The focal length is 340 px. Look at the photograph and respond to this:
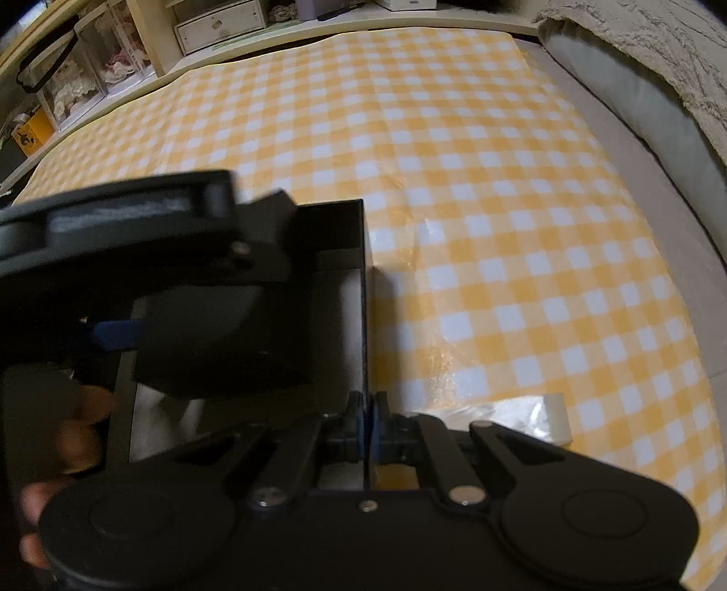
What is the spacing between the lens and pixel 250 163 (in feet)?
1.06

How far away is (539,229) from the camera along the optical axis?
0.25m

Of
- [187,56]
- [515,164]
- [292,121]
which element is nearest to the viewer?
[515,164]

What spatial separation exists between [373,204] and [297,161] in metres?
0.10

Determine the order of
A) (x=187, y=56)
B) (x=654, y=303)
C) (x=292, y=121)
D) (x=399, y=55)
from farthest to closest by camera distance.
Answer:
(x=187, y=56)
(x=399, y=55)
(x=292, y=121)
(x=654, y=303)

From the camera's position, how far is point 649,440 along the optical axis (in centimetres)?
15.8

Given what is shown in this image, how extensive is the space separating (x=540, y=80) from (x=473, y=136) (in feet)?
0.71

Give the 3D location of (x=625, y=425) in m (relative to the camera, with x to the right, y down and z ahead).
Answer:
(0.179, 0.085, 0.168)

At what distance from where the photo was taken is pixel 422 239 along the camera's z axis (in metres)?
0.26

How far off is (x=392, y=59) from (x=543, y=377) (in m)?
0.44

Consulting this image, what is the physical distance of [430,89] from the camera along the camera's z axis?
1.170 feet

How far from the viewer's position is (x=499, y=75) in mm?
373

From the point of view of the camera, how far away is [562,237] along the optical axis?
0.25 metres

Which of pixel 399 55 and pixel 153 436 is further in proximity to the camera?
pixel 399 55

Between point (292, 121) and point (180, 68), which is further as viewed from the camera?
point (180, 68)

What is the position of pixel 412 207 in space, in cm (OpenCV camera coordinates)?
(4.0, -7.3, 27.3)

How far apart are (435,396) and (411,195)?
169mm

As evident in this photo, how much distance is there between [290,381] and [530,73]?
1.668ft

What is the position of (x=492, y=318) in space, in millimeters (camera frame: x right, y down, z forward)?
(87, 15, 219)

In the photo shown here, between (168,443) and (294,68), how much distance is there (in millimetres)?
476

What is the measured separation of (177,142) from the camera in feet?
1.17

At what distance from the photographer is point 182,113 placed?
38.1cm

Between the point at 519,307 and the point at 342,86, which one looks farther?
the point at 342,86
